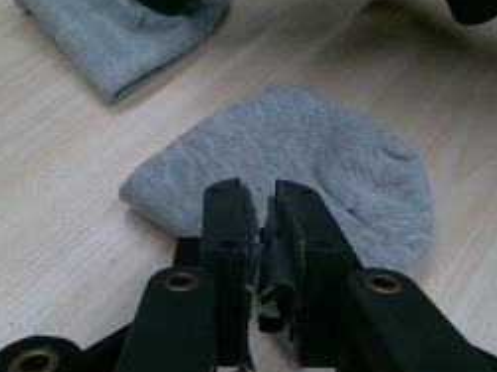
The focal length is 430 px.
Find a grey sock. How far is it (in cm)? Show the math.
Position in the image: (288, 135)
Opposite edges: (165, 149), (429, 192)
Size in pixels = √((429 − 165)² + (192 − 149)²) = 267 px
Actual size ≈ 9.1 cm
Depth = focal length × actual size ÷ size in pixels = 430 × 9.1 ÷ 267 = 14.7 cm
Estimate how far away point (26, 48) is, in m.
0.184
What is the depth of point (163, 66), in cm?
18.1
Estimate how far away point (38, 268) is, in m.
0.133
